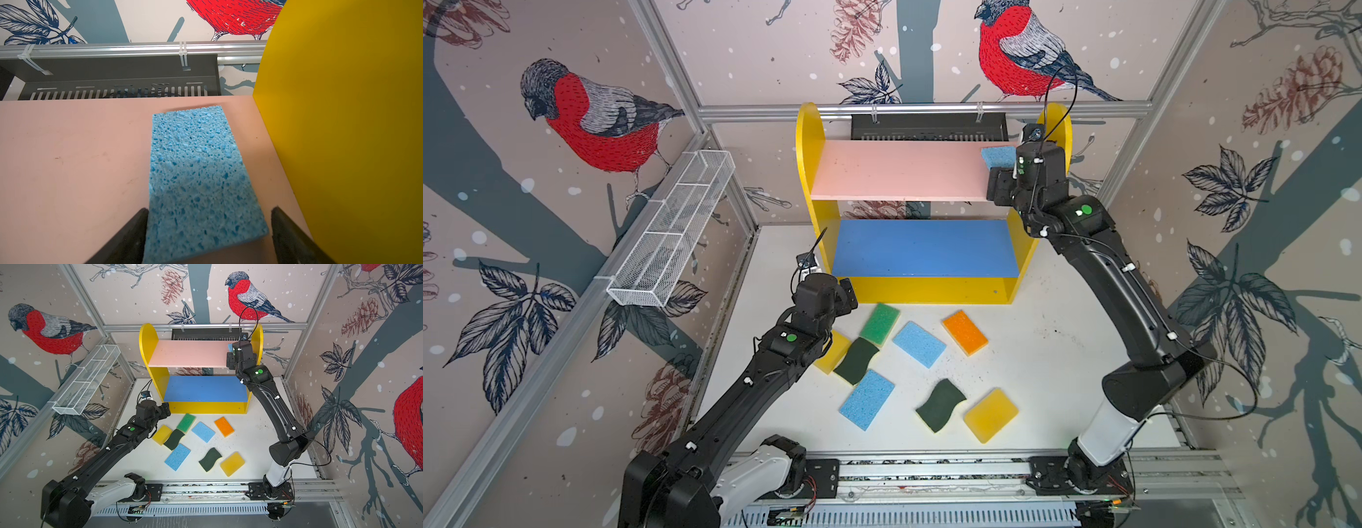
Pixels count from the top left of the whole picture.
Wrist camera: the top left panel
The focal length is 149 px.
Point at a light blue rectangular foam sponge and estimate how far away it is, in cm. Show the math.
Pixel: (196, 170)
Edges: (168, 112), (207, 252)
Size in the image = sqrt((207 - 168)**2 + (252 - 112)**2) = 145 px
Actual size ~ 11.7 cm
Depth = focal length * actual size / size in the image = 149 * 11.7 / 145 = 12.0 cm
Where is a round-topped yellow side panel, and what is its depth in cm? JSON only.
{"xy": [343, 136], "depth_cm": 7.7}
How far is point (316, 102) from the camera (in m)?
0.094
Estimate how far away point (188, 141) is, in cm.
13.4
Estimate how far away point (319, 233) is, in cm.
9.4
